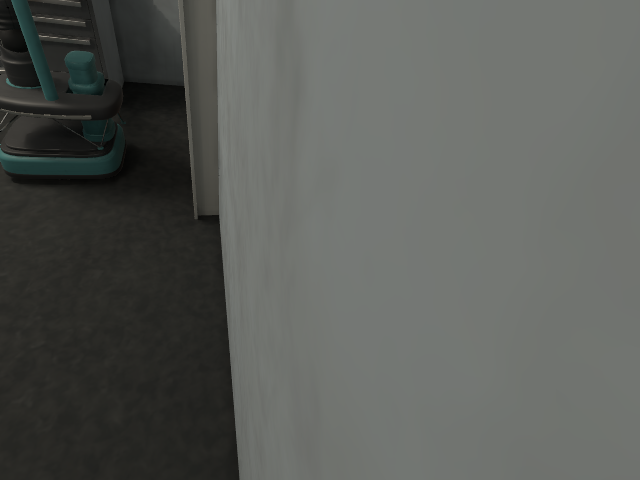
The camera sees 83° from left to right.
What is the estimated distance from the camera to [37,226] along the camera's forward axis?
64.13 inches

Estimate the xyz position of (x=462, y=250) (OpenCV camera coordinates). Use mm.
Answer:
(35, 3, 90)

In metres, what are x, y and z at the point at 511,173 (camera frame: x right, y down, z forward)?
(0.039, -0.014, 0.075)

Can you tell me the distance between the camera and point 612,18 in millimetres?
55

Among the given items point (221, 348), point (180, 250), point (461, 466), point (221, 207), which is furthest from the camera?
point (180, 250)

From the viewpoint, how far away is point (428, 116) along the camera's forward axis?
0.101 metres

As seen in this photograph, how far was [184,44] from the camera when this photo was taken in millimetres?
1275

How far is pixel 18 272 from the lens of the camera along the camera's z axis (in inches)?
57.14

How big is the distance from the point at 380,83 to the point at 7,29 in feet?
6.690

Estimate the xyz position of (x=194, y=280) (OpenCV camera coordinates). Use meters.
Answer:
(-0.544, 0.175, 1.577)

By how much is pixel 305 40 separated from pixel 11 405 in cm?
145.6

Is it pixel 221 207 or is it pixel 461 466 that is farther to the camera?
pixel 221 207

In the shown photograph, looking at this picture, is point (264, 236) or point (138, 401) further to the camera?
point (138, 401)

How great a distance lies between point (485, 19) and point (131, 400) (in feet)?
4.654

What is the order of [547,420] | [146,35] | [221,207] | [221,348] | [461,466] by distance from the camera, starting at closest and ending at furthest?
[547,420], [461,466], [221,348], [221,207], [146,35]

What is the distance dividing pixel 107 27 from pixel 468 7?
9.535 feet

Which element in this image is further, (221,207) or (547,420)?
(221,207)

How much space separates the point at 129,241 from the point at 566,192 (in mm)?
1842

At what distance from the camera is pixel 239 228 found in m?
0.719

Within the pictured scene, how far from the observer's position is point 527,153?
71 mm

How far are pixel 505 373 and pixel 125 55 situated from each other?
126.09 inches

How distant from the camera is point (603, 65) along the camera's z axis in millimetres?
57

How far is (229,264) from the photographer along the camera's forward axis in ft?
3.710
